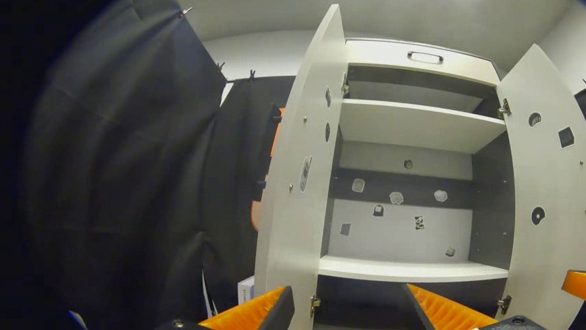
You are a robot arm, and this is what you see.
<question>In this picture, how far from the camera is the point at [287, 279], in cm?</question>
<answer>23.2 cm</answer>
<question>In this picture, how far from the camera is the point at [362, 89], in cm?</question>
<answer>68.9 cm</answer>
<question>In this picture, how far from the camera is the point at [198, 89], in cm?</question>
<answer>95.4 cm</answer>
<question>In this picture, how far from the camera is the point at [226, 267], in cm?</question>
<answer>87.8 cm</answer>
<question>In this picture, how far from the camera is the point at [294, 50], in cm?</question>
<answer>178.8 cm</answer>
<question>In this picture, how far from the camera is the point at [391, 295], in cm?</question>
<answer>50.6 cm</answer>
